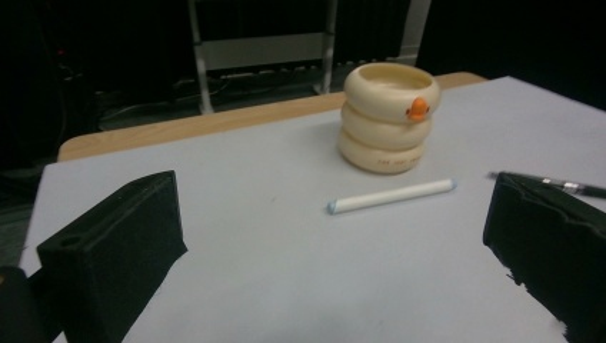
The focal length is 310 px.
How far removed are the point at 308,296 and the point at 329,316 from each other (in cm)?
2.1

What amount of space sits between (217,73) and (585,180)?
2.032m

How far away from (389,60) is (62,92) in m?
2.312

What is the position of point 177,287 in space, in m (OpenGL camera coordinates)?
(-0.094, -0.087, -0.233)

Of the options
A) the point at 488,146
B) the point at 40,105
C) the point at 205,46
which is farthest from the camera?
the point at 205,46

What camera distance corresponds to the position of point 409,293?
9.29 inches

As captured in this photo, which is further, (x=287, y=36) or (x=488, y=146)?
(x=287, y=36)

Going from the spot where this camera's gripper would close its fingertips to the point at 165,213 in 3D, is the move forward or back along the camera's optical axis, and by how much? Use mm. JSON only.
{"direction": "back", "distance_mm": 34}

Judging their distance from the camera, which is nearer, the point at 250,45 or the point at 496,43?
the point at 496,43

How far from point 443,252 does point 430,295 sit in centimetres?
4.8

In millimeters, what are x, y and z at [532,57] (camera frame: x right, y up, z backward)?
(710, 355, -954)

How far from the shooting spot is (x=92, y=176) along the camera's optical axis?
1.092 feet

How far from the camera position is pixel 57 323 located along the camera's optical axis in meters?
0.059

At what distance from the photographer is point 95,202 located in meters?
0.302

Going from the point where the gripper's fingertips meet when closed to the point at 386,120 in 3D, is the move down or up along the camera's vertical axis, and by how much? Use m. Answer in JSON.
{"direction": "up", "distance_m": 0.059}

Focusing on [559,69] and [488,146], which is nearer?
[488,146]

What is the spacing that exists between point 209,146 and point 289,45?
5.177 ft

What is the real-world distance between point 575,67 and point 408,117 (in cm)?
88.3

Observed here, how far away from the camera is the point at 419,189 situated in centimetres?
32.3

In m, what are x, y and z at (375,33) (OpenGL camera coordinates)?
(0.563, 1.086, -2.419)

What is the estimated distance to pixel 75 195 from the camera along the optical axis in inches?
12.14

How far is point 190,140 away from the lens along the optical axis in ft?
1.305

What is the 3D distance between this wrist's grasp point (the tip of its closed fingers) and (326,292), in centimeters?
14.7

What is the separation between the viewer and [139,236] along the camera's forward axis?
70 millimetres

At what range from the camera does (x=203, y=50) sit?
162.1 cm

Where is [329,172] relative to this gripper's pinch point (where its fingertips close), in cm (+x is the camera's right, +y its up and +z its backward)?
(2.0, 0.8, -24.2)

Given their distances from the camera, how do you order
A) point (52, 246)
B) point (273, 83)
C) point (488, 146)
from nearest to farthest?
point (52, 246), point (488, 146), point (273, 83)
